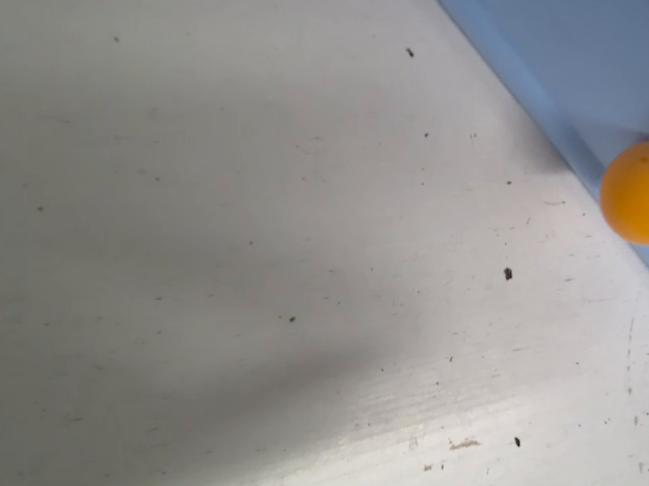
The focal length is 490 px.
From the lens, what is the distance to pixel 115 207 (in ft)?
0.415

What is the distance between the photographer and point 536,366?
5.81 inches

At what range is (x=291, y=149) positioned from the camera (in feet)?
0.431

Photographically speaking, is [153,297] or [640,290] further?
[640,290]

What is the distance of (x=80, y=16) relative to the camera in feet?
0.405

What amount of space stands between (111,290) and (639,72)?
126mm

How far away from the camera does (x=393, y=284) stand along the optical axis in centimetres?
13.8

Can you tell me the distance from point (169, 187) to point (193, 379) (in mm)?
44

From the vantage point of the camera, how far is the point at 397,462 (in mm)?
141

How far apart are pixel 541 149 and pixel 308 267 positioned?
0.254 feet

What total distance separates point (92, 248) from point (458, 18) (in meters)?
0.104

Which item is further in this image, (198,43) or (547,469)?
(547,469)

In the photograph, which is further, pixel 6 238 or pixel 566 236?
pixel 566 236

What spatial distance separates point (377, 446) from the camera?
140 millimetres

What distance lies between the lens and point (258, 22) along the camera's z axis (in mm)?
128

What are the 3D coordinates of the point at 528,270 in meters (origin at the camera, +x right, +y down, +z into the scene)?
(0.064, 0.008, 0.145)

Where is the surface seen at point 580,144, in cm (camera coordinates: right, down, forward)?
(7.3, -2.7, 13.2)

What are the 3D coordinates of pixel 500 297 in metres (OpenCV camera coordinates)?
(0.054, 0.016, 0.143)

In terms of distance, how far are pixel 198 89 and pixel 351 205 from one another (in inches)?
1.69

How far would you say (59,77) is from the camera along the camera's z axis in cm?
12.4

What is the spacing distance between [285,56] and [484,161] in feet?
0.194
